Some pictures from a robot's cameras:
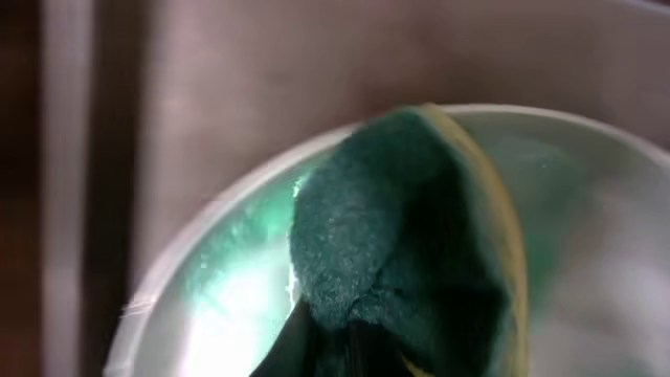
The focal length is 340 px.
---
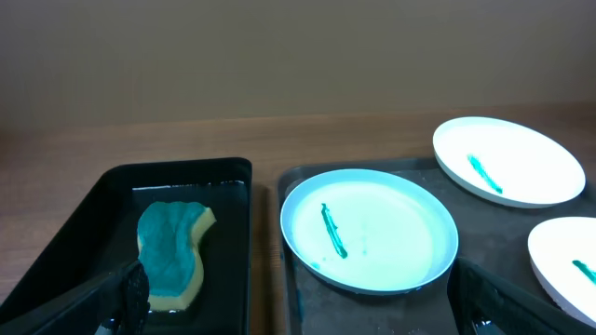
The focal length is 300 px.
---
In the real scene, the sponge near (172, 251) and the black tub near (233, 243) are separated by 2.6 inches, point to point.
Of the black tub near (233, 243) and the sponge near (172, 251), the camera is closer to the sponge.
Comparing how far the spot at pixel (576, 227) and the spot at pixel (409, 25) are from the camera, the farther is the spot at pixel (409, 25).
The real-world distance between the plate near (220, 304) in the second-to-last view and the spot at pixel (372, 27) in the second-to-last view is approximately 3.5 inches.
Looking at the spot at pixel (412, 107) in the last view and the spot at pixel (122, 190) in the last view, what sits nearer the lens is the spot at pixel (122, 190) in the last view.
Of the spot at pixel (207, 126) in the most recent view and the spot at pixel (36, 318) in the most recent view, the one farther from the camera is the spot at pixel (207, 126) in the most recent view.
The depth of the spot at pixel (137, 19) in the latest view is 19.3 inches.
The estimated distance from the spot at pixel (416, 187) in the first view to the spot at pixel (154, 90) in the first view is 2.9 inches.
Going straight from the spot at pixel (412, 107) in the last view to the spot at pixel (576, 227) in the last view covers 14.6 inches.
